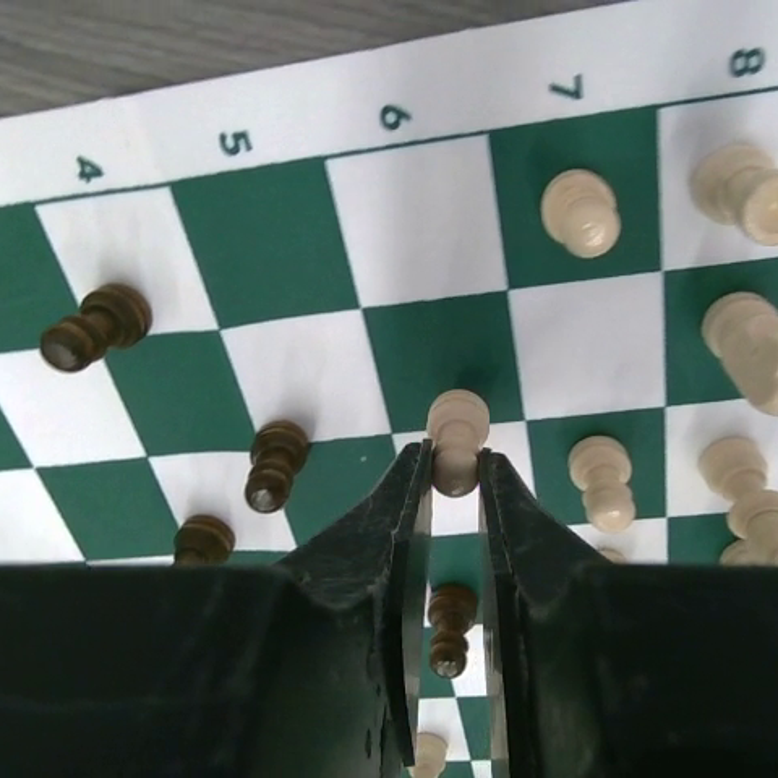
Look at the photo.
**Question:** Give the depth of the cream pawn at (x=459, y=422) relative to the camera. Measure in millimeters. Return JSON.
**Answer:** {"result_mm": 154}

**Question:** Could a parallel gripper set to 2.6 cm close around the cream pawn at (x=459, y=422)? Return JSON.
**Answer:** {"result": true}

